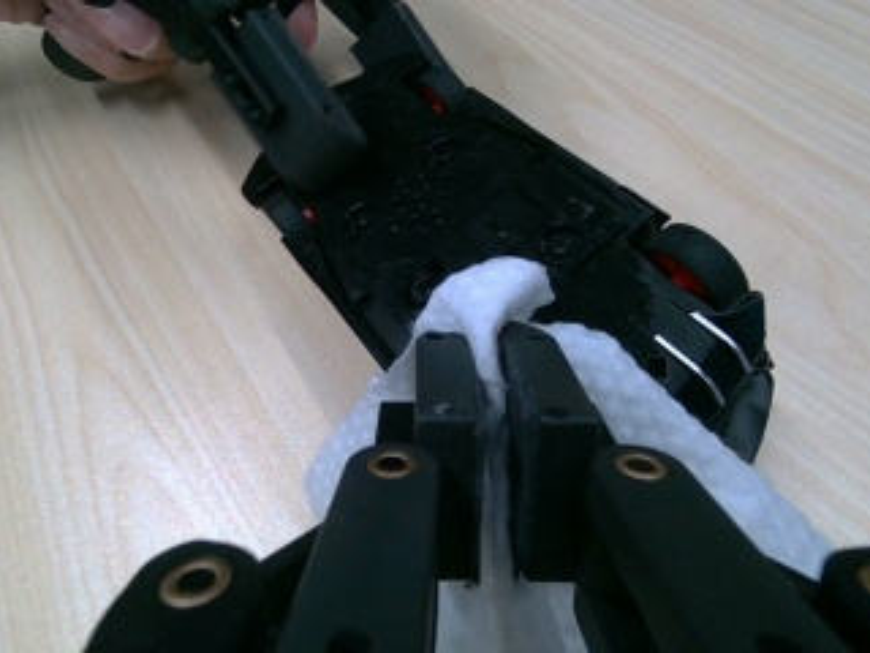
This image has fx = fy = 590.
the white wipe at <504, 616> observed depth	8.4 cm
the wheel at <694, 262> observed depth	10.3 cm
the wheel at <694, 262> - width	1.0 cm
